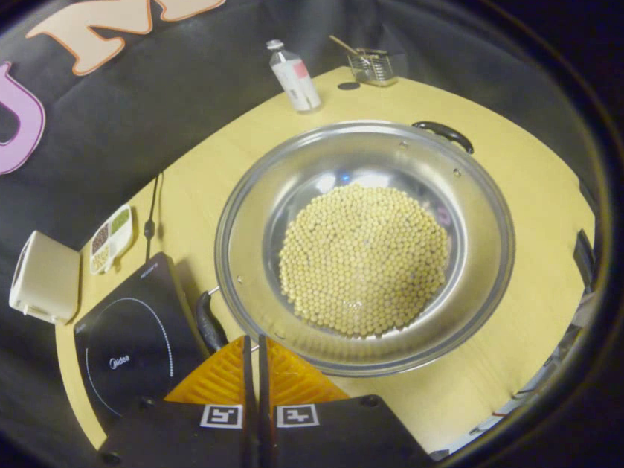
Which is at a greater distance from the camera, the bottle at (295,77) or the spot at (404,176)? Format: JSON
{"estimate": "bottle at (295,77)"}

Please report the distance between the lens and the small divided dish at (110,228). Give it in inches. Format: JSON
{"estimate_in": 15.6}

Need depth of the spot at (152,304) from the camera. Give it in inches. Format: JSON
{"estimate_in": 8.7}

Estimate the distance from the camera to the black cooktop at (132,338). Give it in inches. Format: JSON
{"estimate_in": 7.8}

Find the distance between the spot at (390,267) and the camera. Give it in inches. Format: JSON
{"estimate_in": 9.1}

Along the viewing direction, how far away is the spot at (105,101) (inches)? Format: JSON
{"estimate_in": 10.6}

